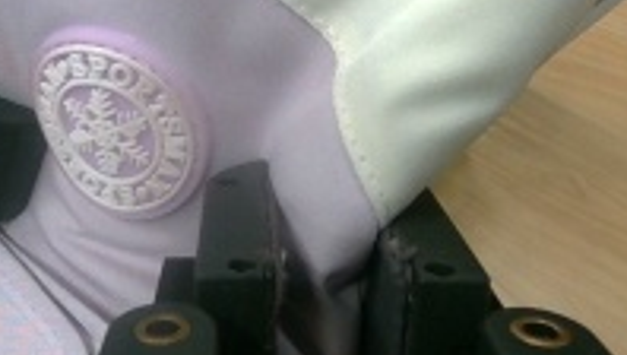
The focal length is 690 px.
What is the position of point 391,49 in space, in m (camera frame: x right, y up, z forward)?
(0.009, 0.015, 0.082)

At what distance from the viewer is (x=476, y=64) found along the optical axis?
82 millimetres

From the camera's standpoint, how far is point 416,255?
0.082 meters

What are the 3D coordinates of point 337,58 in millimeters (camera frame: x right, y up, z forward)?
(3, 14, 85)

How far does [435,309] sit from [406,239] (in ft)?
0.034

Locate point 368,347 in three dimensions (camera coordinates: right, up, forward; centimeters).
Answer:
(0.7, -2.2, 9.1)

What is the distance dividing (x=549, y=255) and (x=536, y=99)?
9.4 centimetres

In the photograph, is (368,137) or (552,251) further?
(552,251)

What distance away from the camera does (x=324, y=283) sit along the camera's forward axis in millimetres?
92

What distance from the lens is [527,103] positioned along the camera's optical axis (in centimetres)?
37.2

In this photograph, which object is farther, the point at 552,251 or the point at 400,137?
the point at 552,251

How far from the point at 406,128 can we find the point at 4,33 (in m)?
0.055

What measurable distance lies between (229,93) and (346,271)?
28 millimetres

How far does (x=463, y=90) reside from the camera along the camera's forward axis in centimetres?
8.3

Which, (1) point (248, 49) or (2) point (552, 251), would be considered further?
(2) point (552, 251)

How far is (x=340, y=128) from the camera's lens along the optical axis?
8.4 centimetres

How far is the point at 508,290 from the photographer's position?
30.7 cm

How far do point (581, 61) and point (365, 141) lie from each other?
1.103 feet

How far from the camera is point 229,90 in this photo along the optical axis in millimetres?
89

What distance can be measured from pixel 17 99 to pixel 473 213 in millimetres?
265

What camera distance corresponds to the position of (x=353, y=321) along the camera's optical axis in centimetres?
9.4
